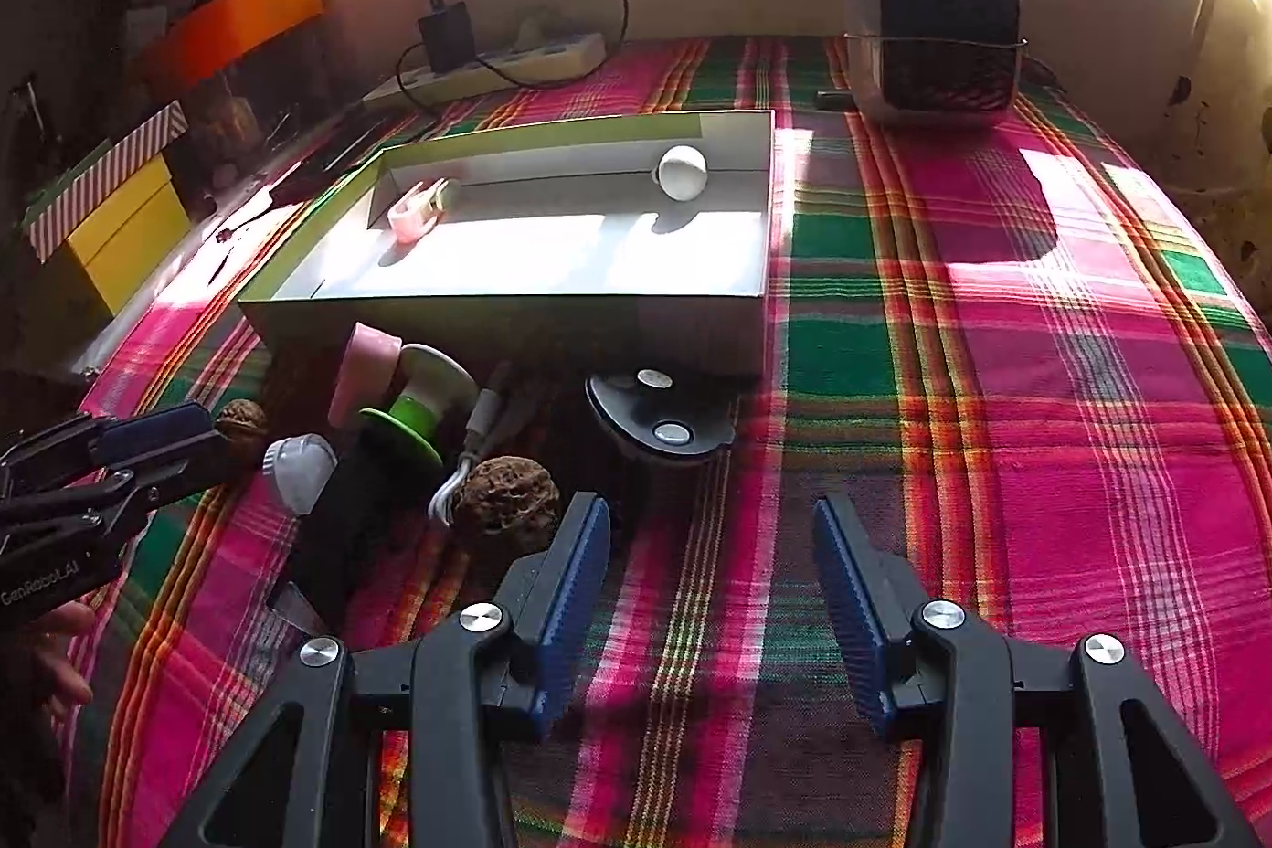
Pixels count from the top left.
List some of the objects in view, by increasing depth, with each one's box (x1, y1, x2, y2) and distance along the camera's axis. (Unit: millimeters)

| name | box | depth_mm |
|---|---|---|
| white bottle cap | [262, 433, 337, 517] | 148 |
| pink plastic object | [328, 323, 403, 429] | 162 |
| green and white plastic object | [361, 344, 479, 470] | 169 |
| white charging cable | [428, 362, 510, 529] | 170 |
| shallow white box | [239, 111, 772, 376] | 255 |
| white ball | [652, 145, 708, 202] | 257 |
| pink plastic object | [387, 179, 446, 245] | 267 |
| white power strip | [364, 33, 606, 110] | 434 |

